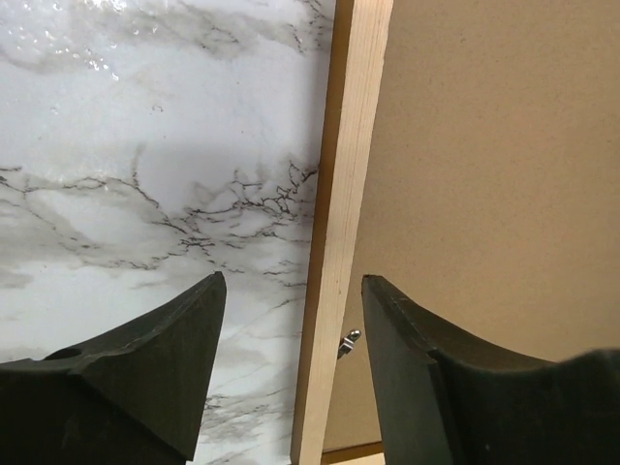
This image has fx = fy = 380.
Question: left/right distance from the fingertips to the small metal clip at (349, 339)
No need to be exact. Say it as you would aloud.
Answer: Right by three centimetres.

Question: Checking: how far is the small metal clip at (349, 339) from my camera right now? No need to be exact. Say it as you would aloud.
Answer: Twenty-three centimetres.

